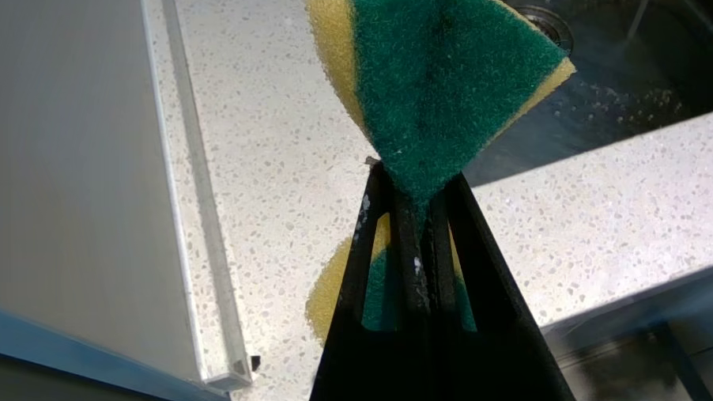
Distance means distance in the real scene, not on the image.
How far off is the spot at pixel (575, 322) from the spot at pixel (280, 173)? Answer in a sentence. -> They're about 215 mm apart.
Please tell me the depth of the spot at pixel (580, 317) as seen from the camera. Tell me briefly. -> Estimated at 306 mm.
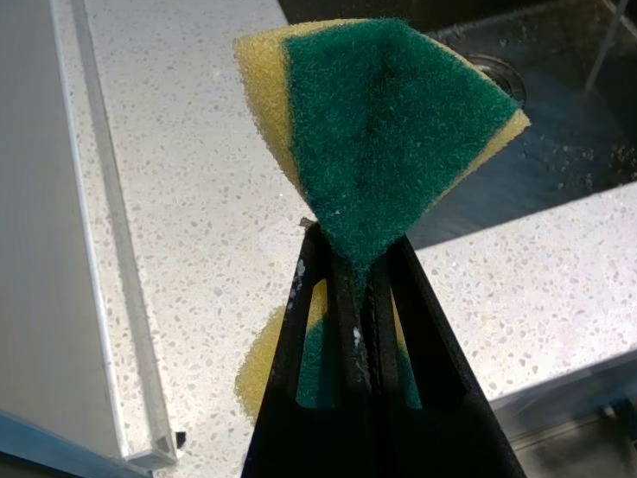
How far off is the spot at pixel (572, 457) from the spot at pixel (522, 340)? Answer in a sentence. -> They're about 962 mm apart.
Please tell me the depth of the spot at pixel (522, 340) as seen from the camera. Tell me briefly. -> Estimated at 318 mm.
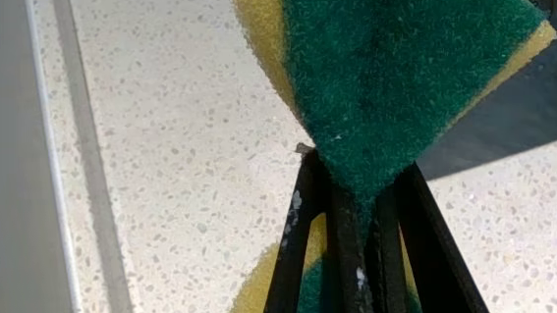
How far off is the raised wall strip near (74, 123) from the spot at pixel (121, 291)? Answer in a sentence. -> They're about 91 mm apart.
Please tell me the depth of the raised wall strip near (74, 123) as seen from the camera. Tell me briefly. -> Estimated at 333 mm.
